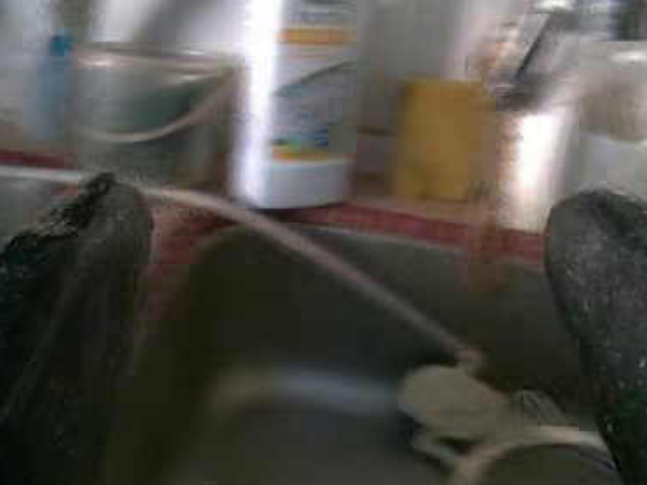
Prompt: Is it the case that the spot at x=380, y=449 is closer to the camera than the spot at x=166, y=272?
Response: No.

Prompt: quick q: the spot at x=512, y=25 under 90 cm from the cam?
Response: Yes.

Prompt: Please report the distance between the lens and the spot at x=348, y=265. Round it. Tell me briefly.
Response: Somewhere near 51 cm.

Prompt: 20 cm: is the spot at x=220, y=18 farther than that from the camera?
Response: Yes.

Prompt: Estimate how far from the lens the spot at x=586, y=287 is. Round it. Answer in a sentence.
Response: Its depth is about 9 cm.

